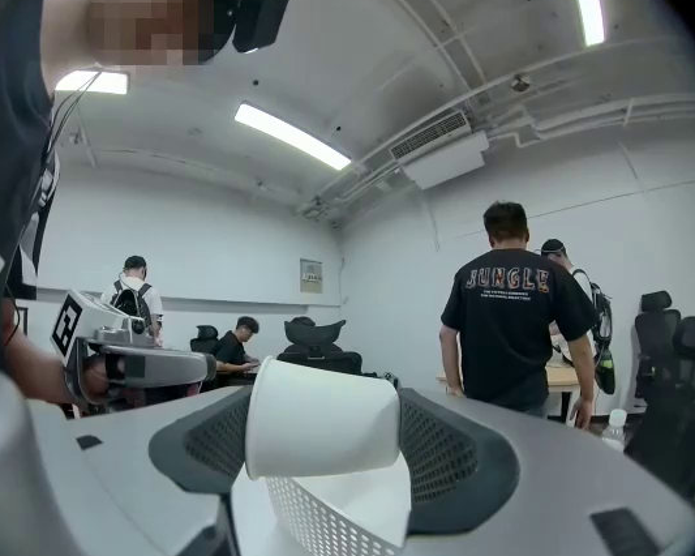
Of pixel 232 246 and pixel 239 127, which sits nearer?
pixel 239 127

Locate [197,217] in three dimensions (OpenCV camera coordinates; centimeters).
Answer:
(-192.3, -82.6, 212.3)

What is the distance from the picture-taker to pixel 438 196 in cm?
259.4

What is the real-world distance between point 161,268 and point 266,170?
6.125 feet

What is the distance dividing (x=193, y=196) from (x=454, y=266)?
3.502m

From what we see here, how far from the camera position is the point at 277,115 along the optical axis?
138.1cm

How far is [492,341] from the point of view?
68.3 centimetres

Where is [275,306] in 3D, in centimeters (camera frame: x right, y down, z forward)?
(-105.3, 40.9, 277.4)

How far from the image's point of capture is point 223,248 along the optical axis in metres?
2.326

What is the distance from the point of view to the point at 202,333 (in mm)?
1814

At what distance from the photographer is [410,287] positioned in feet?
9.138

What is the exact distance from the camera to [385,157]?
8.300 ft

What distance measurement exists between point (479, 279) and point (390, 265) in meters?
2.319

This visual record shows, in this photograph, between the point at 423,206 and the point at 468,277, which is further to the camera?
the point at 423,206

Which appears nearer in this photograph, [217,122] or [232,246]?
[217,122]

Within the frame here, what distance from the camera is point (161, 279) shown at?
5.654 ft

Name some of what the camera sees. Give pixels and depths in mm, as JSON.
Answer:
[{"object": "white cup", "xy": [324, 432], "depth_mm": 73}]

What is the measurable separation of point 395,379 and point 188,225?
137.72 inches
